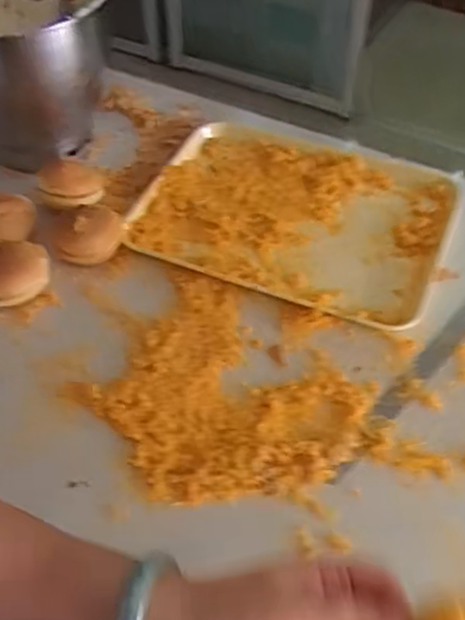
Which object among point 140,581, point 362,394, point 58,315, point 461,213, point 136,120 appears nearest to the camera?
point 140,581

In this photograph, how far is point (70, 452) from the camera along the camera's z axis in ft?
2.16

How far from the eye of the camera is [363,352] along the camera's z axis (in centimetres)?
74.2

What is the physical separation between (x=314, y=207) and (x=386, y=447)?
367 mm

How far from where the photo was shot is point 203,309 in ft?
2.55

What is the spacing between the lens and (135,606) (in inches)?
13.91

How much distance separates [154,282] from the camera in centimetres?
80.9

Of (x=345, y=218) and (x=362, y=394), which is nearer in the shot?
(x=362, y=394)

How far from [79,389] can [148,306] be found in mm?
133

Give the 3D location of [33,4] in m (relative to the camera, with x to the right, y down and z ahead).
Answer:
(-0.266, -0.407, 0.928)

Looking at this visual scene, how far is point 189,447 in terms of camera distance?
0.66 m

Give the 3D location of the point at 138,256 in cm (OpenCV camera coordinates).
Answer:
(-11.5, -6.5, 83.0)

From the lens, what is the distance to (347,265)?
2.696 ft

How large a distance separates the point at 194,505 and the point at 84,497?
0.10m

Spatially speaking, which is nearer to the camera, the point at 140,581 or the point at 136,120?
the point at 140,581

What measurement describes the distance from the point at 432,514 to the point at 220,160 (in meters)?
0.57

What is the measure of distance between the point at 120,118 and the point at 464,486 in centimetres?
71.5

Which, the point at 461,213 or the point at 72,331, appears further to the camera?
the point at 461,213

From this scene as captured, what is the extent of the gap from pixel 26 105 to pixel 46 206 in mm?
121

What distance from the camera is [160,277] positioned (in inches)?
31.97

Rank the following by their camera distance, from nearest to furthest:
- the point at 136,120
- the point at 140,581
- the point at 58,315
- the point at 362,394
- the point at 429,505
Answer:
the point at 140,581 < the point at 429,505 < the point at 362,394 < the point at 58,315 < the point at 136,120

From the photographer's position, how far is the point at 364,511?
630 millimetres

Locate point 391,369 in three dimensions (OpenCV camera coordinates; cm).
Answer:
(17.4, 6.6, 72.8)
